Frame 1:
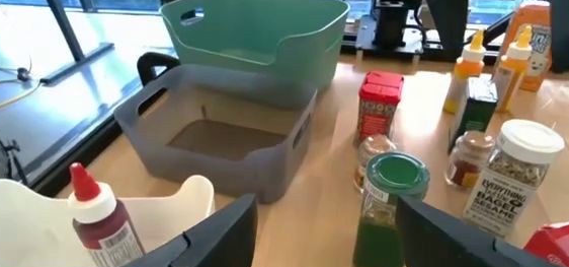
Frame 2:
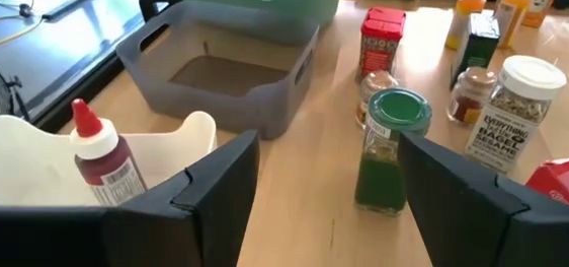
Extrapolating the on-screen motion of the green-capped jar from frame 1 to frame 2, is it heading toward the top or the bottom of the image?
the top
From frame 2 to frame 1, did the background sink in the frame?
yes
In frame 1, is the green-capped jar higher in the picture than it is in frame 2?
no
